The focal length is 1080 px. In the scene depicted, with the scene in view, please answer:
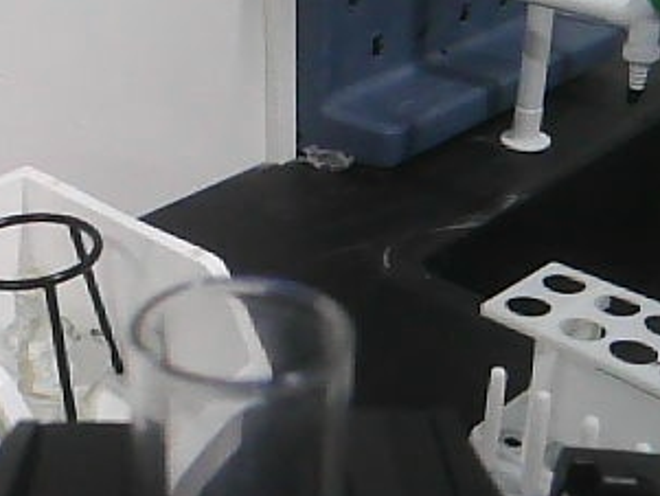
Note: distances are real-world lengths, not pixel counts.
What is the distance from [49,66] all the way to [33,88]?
20 mm

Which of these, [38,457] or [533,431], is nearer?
[38,457]

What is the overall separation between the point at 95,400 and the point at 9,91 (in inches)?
9.52

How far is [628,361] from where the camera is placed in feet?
1.839

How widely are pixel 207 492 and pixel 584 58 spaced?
1.101 m

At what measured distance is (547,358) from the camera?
1.914 feet

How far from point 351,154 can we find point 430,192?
0.078 metres

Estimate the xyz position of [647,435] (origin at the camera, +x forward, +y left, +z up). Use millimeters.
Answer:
(556, -155, -92)

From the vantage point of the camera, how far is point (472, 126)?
101.8 centimetres

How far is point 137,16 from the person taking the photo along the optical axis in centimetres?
82.2

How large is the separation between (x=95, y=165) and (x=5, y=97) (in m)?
0.105

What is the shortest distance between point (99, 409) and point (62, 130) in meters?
0.247

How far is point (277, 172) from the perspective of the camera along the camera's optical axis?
0.967 m

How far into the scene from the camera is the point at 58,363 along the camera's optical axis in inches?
22.15

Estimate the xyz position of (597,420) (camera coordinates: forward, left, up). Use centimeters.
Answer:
(57.2, -13.6, -8.7)

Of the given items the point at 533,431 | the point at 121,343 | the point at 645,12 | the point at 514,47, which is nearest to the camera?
the point at 533,431

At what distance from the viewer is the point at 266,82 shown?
955mm

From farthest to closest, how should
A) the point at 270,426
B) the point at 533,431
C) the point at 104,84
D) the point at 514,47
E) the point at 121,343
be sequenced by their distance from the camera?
the point at 514,47
the point at 104,84
the point at 121,343
the point at 533,431
the point at 270,426

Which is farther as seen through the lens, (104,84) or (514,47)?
(514,47)

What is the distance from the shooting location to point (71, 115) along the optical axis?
2.642 feet

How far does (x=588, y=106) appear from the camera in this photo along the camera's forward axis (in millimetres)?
1095

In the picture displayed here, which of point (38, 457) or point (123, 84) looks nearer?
point (38, 457)

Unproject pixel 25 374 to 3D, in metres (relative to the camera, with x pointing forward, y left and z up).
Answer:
(0.583, 0.165, -0.069)
